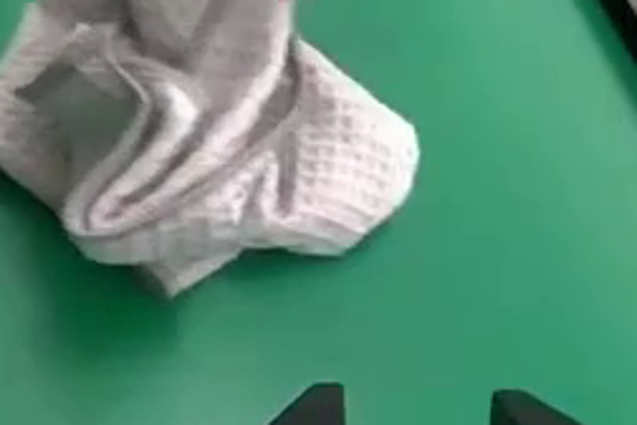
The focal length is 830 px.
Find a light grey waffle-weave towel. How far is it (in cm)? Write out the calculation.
Pixel: (200, 145)
Endpoints: (79, 245), (292, 22)
Size in pixels = √((292 − 79)² + (245 − 22)²) = 308 px
Real size ≈ 10.1 cm
Depth = focal length × real size ÷ size in pixels = 830 × 10.1 ÷ 308 = 27.2 cm
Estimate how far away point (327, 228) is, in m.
0.302
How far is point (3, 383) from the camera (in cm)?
26.8
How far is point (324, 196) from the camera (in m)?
0.298
